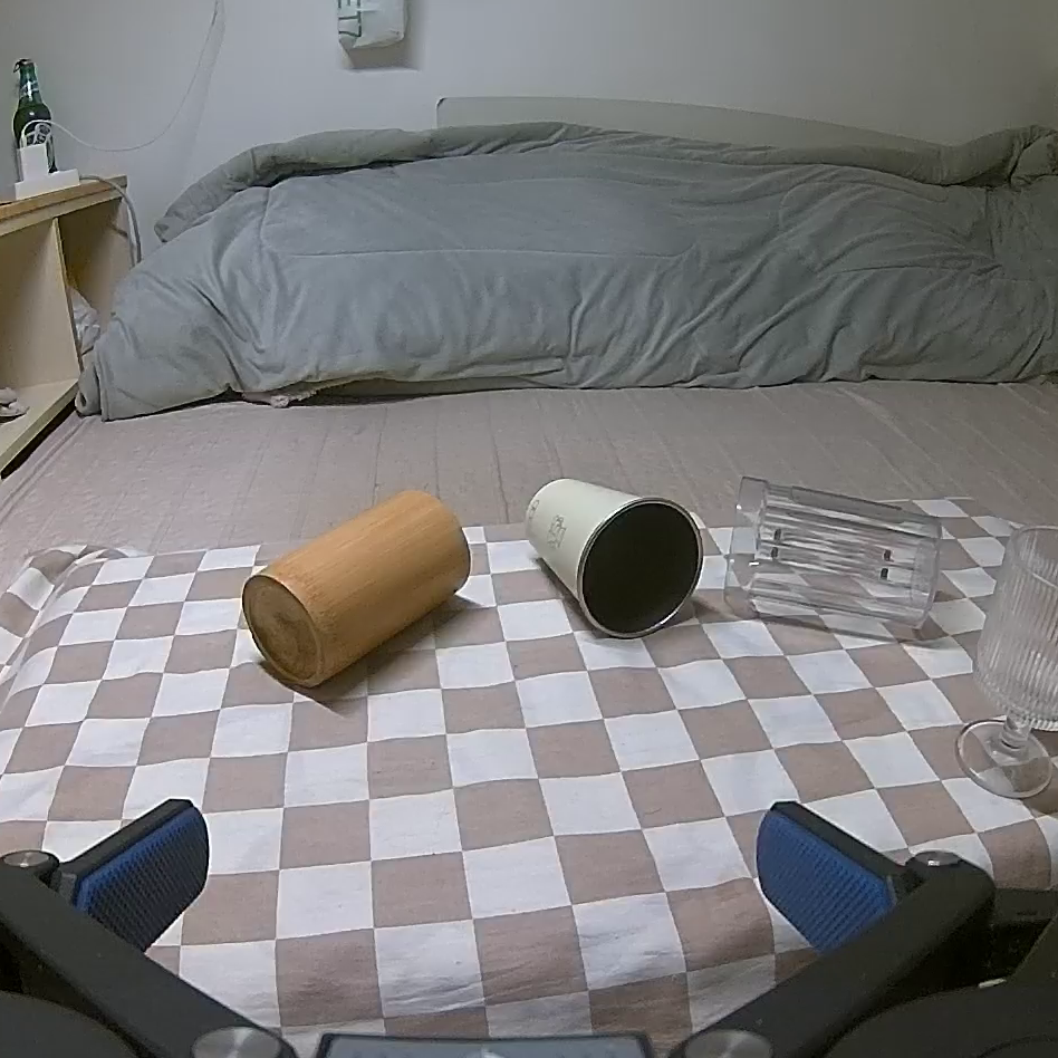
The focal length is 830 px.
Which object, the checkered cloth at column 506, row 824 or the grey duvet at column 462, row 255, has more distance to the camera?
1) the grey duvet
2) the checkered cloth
1)
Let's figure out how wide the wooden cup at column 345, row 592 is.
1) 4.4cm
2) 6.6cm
2)
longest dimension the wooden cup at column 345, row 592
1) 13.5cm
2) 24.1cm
1)
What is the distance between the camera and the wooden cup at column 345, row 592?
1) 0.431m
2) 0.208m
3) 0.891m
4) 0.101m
1)
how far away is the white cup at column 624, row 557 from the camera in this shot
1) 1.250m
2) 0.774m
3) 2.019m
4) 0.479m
4)
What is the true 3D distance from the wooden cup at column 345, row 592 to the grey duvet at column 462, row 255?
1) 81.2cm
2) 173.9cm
1)
